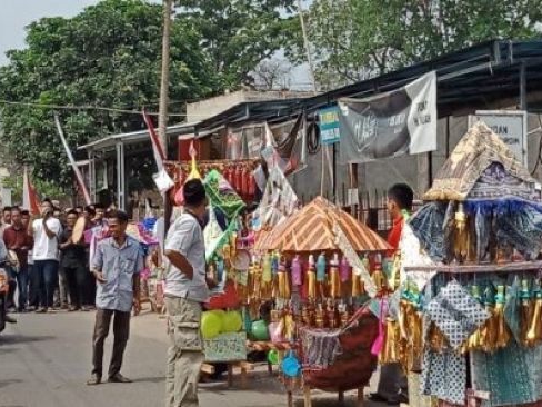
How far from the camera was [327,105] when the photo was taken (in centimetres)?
1162

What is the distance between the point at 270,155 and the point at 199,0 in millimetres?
34008

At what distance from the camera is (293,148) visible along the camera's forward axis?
40.3ft

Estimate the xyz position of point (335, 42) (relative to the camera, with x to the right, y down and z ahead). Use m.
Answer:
(2.22, -5.47, 33.04)

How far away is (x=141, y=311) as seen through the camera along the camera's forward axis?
17.8 meters

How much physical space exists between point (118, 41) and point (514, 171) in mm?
25497

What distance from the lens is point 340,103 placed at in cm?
1092

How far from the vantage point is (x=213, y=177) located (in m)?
9.46

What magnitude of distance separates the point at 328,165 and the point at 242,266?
4.49 meters

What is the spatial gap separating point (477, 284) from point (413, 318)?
493 mm

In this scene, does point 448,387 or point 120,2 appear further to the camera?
point 120,2

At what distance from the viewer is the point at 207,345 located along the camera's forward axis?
9051mm

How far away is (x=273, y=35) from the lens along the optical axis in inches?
1691

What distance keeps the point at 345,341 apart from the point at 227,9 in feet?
126

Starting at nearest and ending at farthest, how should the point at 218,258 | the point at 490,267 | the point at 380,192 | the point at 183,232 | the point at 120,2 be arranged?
the point at 490,267, the point at 183,232, the point at 218,258, the point at 380,192, the point at 120,2

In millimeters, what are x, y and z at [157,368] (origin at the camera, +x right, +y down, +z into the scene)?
(-1296, 1879, 11109)

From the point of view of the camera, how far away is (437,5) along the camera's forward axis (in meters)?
30.1

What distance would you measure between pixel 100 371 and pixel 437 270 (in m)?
5.34

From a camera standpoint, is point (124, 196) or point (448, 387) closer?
point (448, 387)

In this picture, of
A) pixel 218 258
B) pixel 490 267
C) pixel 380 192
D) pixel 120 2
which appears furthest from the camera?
pixel 120 2

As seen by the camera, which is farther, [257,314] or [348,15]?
[348,15]

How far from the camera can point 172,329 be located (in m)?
7.73

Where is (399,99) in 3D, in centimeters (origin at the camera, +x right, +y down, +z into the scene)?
(128, -103, 962)
